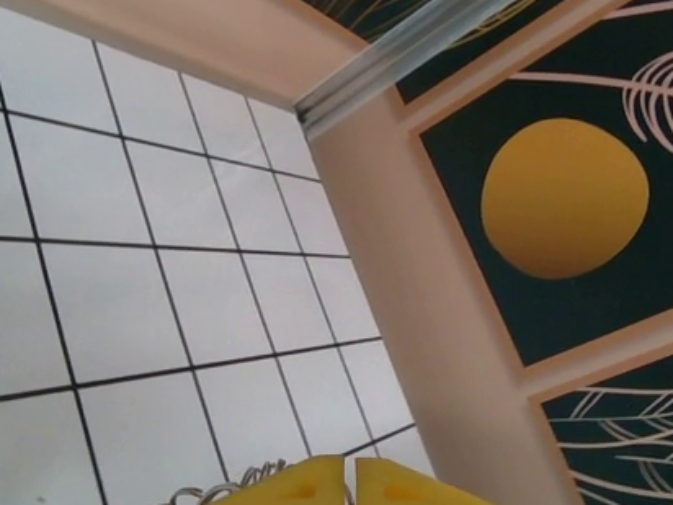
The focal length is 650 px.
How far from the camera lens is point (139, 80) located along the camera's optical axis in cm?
58.4

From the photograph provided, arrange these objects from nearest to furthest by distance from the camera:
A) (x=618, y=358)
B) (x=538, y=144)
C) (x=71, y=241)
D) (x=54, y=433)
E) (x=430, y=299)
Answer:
(x=54, y=433) < (x=71, y=241) < (x=618, y=358) < (x=538, y=144) < (x=430, y=299)

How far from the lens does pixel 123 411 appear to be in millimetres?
414

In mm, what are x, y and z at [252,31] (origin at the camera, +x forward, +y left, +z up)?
(694, 90, 237)

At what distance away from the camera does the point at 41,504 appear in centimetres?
34.7

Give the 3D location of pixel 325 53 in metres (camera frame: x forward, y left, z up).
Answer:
(0.785, 0.013, 0.242)

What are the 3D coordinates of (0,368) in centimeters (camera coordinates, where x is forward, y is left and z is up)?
(36.2, 18.9, -6.5)

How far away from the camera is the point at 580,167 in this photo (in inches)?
27.71

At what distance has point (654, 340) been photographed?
0.659m

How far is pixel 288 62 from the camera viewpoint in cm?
77.4

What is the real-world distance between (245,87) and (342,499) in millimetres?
701

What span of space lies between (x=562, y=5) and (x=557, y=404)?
0.443m

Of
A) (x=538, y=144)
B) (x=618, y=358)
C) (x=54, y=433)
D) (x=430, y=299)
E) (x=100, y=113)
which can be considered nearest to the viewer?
(x=54, y=433)

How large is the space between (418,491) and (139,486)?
0.365 m

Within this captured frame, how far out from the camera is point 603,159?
2.269 feet

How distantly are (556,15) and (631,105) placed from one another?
0.446 ft

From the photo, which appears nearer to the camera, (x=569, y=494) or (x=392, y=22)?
(x=569, y=494)

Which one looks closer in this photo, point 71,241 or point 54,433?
point 54,433

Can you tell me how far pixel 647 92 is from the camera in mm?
670

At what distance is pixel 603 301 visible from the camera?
27.01 inches

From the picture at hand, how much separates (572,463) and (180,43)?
1.985ft

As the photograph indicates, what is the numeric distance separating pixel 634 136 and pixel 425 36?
0.271 m

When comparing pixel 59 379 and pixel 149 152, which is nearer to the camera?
pixel 59 379
